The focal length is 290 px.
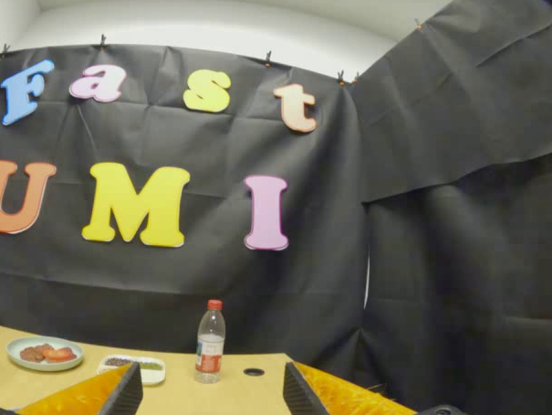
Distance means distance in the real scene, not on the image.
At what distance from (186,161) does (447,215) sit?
2.992 ft

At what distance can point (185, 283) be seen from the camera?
921 mm

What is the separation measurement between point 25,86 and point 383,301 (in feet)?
5.862

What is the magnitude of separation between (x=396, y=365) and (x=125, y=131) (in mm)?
1377

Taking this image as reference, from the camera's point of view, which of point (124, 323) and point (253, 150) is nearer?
point (124, 323)

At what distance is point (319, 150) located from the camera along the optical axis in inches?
46.48

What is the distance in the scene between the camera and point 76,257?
2.627ft

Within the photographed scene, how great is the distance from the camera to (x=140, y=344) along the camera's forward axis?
31.82 inches

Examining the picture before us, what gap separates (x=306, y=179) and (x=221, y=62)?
28.53 inches

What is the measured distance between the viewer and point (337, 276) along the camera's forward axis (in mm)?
1085

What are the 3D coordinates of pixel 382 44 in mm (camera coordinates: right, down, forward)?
(861, -1405, 1754)

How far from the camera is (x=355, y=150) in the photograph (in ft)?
4.030

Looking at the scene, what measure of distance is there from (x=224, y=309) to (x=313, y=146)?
79.8 centimetres

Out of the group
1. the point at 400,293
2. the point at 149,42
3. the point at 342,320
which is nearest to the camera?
the point at 400,293

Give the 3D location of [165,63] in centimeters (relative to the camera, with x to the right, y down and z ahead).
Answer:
(-44.6, -74.6, 108.3)

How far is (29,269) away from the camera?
71.1 centimetres

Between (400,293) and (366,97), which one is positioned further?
(366,97)

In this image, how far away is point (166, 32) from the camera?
1233 millimetres

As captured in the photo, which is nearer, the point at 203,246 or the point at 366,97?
the point at 203,246

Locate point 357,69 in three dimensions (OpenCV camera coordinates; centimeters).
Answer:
(50.6, -92.0, 149.1)

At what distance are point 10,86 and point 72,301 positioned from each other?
112.0cm

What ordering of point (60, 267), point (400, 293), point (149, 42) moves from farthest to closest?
point (149, 42)
point (400, 293)
point (60, 267)

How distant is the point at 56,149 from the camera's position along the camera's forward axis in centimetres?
85.2
